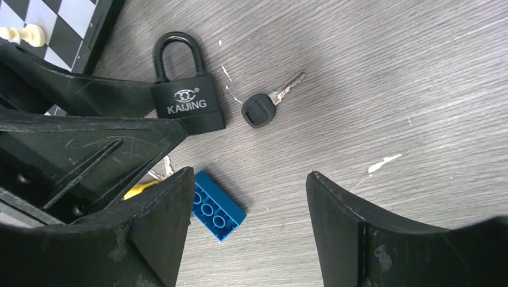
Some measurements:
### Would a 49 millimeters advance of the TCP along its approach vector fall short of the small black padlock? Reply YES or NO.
YES

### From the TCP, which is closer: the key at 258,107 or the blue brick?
The key

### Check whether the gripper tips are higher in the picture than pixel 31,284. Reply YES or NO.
YES

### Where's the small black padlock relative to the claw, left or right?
Left

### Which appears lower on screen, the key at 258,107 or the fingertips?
The fingertips

